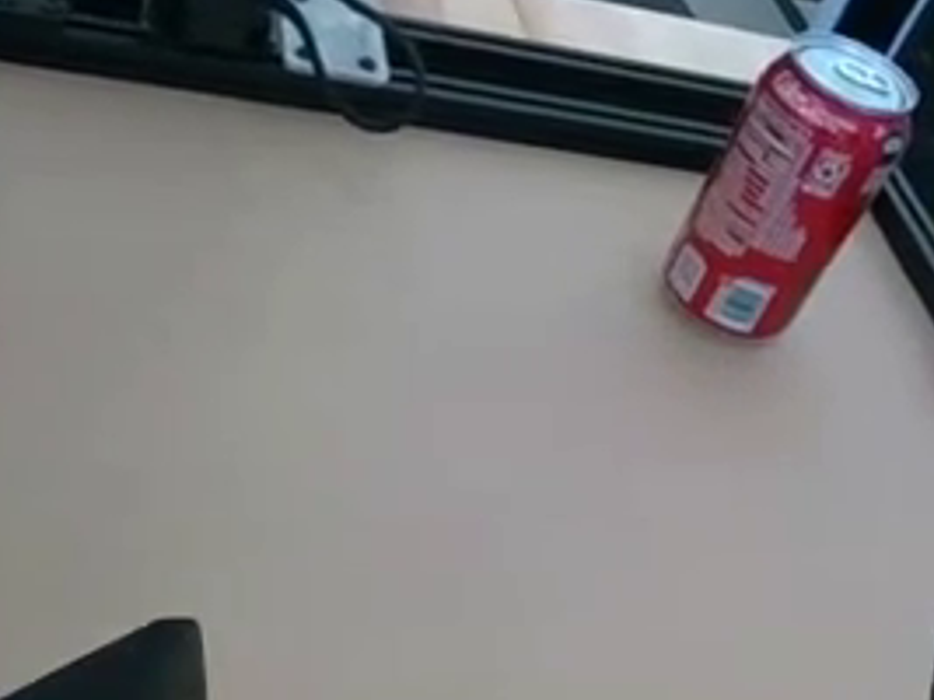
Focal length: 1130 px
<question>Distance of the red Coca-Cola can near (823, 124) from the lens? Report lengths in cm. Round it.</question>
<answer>approx. 44 cm</answer>
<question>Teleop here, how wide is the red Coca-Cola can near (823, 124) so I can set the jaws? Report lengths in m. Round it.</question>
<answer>approx. 0.06 m</answer>
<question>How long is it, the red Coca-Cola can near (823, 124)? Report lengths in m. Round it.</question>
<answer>approx. 0.13 m</answer>
